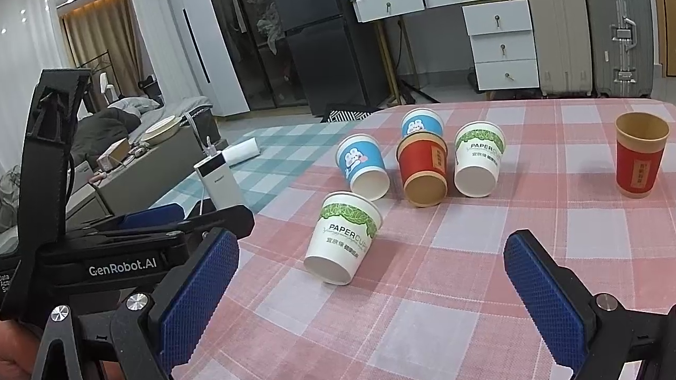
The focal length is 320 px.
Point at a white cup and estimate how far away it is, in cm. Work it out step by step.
Position in the image: (349, 225)
Edge pixels: (316, 225), (367, 251)
Size in the image = sqrt((367 - 316)**2 + (251 - 225)**2) = 57 px
Physical size ~ 6.0 cm
Distance = focal length * physical size / size in the image = 320 * 6.0 / 57 = 33.7 cm
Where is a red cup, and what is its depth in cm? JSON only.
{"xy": [641, 132], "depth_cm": 28.7}
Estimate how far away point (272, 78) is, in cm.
261.0
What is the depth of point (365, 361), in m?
0.23
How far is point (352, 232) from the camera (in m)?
0.33
